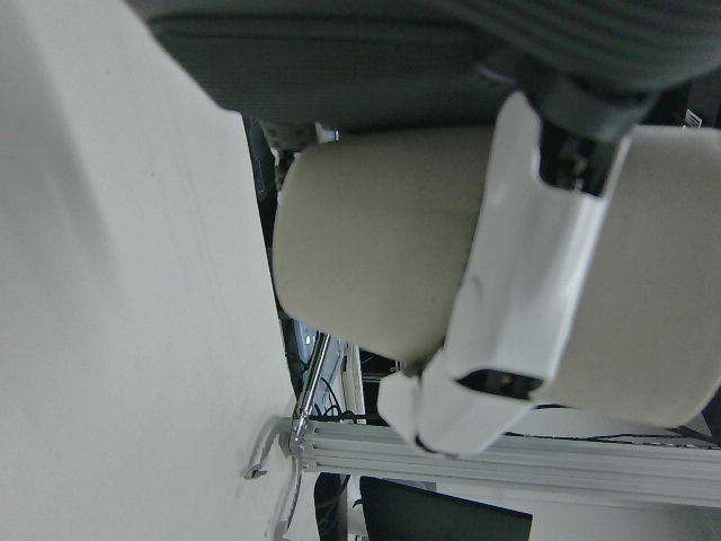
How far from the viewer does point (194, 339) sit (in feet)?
1.34

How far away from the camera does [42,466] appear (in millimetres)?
261

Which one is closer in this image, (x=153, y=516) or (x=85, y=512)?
(x=85, y=512)

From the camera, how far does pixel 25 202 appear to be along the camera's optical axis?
0.817 ft

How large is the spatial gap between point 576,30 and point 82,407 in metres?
0.31

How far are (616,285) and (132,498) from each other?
343 mm

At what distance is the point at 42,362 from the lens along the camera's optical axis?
0.855 ft

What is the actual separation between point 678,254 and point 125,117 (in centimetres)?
32.1

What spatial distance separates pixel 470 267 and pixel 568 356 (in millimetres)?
26

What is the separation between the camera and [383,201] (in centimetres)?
9.9

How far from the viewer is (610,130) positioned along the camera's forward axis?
0.228ft

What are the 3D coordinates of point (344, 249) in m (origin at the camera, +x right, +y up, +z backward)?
(-0.004, 0.004, -0.102)

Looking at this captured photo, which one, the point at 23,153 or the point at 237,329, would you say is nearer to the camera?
the point at 23,153

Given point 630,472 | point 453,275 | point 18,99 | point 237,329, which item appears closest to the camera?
point 453,275

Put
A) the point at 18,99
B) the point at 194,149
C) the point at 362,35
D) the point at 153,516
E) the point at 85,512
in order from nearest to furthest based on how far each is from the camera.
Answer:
the point at 362,35 < the point at 18,99 < the point at 85,512 < the point at 153,516 < the point at 194,149

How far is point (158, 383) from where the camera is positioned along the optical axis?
0.36 metres

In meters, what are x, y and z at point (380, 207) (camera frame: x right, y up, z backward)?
(0.003, 0.011, -0.099)

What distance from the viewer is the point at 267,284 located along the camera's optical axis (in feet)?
1.82

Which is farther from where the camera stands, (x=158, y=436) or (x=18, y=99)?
(x=158, y=436)

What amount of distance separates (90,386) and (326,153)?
10.03 inches

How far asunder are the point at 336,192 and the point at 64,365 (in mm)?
240

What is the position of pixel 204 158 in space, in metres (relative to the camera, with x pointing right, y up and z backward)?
(-0.127, 0.088, -0.419)

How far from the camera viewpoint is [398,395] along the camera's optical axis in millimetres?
116
